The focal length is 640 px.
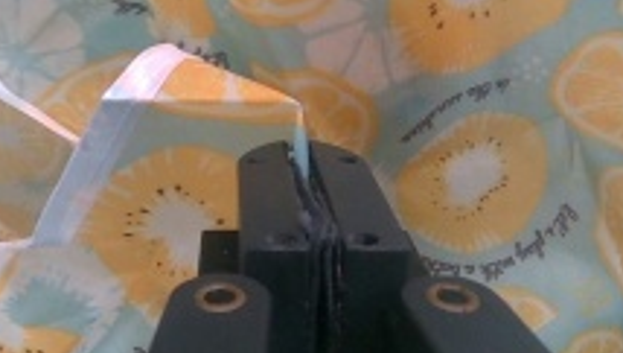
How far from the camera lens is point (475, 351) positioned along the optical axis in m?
0.066

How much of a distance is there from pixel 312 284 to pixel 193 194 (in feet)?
0.195

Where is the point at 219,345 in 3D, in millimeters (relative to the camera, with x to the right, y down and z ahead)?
(-9, 17, 63)

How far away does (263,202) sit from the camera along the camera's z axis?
91mm

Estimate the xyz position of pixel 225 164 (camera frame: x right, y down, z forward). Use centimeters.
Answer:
(-1.8, -0.2, 13.2)

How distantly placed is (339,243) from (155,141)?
60 millimetres

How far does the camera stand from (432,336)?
6.7 centimetres

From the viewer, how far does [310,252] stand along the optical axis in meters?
0.081

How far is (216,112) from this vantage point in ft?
0.423

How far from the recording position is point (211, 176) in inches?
5.23

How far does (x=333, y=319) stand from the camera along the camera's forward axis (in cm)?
8.2

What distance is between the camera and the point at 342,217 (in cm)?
8.6

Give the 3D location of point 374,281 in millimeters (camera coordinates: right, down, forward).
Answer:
(7, 13, 80)

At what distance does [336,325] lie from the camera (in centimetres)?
8.2
